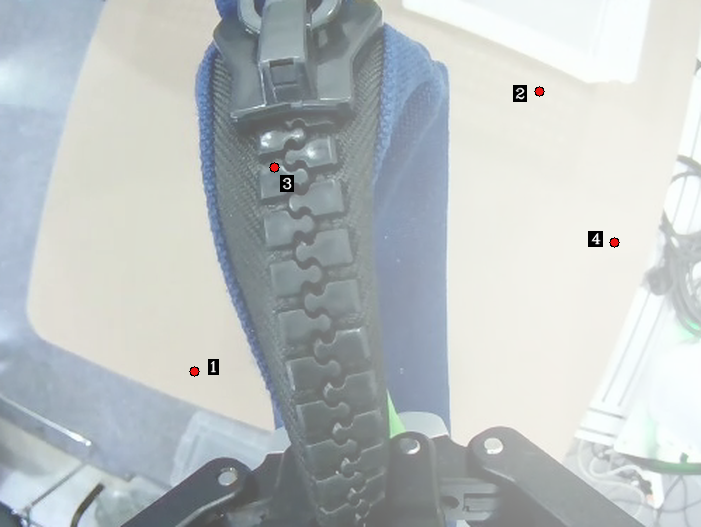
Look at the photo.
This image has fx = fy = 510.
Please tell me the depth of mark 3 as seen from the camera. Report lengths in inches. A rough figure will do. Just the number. 3
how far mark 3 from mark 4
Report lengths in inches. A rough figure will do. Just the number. 18
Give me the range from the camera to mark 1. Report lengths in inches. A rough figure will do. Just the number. 19
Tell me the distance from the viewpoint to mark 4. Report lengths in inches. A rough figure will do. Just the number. 18
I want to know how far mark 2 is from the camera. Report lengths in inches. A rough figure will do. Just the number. 17
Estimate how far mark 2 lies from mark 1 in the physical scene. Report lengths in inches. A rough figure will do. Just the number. 17
